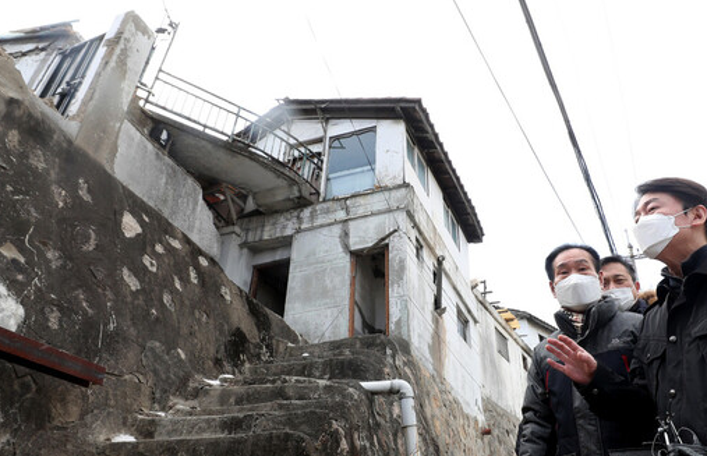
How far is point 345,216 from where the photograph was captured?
8.51m

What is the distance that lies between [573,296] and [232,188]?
7.51 metres

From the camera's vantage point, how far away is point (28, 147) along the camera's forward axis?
361 centimetres

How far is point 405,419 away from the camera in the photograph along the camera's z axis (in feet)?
15.2

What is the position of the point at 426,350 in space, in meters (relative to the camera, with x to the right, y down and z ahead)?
(1.19, 1.98, 7.51)

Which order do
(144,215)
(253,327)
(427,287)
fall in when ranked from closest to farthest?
(144,215) < (253,327) < (427,287)

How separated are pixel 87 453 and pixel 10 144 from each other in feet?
6.85

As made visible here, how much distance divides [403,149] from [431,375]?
171 inches

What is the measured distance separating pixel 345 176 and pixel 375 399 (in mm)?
5714

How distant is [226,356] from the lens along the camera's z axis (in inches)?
191

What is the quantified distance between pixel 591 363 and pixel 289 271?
23.2 ft

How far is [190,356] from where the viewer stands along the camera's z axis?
4.34m

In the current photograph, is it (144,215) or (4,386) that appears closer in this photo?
(4,386)

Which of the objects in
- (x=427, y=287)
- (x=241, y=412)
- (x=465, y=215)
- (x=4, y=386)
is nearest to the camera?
(x=4, y=386)

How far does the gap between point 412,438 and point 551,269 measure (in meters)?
2.89

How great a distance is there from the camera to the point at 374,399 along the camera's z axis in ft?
14.4

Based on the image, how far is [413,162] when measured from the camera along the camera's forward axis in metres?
9.82

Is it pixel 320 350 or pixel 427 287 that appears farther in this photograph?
pixel 427 287

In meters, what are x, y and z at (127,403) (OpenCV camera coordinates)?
(-1.58, 1.25, 3.49)

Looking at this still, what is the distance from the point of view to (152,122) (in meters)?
7.74

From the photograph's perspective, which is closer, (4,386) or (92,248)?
(4,386)

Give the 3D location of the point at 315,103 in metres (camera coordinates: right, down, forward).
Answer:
(-0.75, -2.65, 10.68)

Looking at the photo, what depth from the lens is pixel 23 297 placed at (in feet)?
10.2
